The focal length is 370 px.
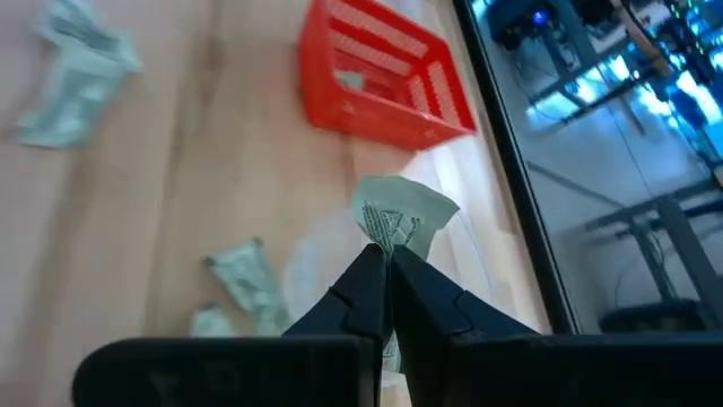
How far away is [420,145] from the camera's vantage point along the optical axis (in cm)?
33.0

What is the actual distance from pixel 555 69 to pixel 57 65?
3.512m

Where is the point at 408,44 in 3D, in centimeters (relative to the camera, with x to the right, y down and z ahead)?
(4.7, -14.8, 34.7)

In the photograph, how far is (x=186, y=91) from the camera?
23.1 cm

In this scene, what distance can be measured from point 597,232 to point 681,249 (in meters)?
0.531

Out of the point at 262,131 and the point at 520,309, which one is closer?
the point at 262,131

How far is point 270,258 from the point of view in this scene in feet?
0.716

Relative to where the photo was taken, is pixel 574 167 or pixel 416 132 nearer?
pixel 416 132

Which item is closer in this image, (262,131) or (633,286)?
(262,131)

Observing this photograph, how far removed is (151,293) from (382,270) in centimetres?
13.8

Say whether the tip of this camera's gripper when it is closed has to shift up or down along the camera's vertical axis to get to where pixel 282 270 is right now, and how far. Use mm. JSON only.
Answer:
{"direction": "down", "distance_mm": 22}

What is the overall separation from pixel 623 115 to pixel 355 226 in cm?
416.6

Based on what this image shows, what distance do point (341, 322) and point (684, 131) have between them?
13.195ft

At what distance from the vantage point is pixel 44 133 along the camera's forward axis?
0.172 m

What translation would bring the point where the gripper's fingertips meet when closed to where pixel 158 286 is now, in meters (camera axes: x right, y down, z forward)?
(-0.107, 0.023, 0.069)

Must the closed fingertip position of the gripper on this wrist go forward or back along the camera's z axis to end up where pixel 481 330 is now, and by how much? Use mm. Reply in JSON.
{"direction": "back", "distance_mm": 48}

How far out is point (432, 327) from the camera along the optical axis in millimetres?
70

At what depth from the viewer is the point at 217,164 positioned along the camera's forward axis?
22.3cm

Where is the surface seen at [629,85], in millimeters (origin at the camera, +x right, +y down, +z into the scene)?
(2193, -939, 2958)

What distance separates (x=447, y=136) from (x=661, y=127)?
4049mm

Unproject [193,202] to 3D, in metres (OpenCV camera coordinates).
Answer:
(-0.091, 0.001, 0.205)

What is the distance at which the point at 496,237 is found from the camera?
1.219 ft

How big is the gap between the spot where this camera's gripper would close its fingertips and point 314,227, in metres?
0.143

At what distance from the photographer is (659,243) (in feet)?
7.936

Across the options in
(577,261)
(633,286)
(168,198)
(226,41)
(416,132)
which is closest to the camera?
(168,198)

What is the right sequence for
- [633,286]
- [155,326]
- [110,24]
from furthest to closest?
[633,286], [110,24], [155,326]

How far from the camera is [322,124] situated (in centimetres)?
28.1
